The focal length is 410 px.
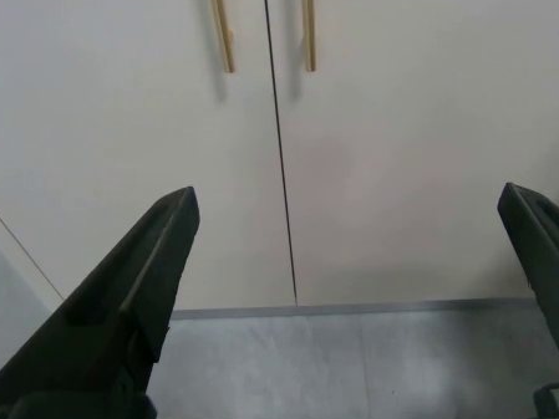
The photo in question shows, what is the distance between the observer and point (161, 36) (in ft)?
1.288

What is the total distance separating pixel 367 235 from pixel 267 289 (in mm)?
192

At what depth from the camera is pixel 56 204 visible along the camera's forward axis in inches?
21.75

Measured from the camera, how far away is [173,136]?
1.531 feet

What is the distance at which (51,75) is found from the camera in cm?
42.9

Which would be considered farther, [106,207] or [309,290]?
[309,290]

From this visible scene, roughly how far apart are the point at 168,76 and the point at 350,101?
0.605 ft

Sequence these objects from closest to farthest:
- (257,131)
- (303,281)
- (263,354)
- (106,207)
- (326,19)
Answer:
1. (326,19)
2. (257,131)
3. (106,207)
4. (303,281)
5. (263,354)

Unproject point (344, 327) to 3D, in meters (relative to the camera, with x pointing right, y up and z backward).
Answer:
(0.122, -0.221, -0.749)

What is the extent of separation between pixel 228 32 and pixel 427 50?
0.189m

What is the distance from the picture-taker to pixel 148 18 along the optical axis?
0.382m

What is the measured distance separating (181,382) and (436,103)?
610 mm

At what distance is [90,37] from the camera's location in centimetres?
40.0

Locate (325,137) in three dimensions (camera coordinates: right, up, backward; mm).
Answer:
(52, 81, -454)

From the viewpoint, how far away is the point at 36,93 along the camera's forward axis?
17.53 inches

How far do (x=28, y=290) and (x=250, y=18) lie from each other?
55.4 centimetres

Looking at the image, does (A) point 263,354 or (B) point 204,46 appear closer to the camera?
(B) point 204,46

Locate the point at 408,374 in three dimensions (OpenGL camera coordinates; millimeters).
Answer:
(227, -290, -685)

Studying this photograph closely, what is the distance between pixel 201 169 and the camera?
0.495 meters

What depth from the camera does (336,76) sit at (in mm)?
405

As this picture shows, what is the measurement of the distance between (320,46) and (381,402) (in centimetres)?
56.9

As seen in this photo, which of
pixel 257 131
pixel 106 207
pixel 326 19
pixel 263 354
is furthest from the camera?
pixel 263 354

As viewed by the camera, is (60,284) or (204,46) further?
(60,284)
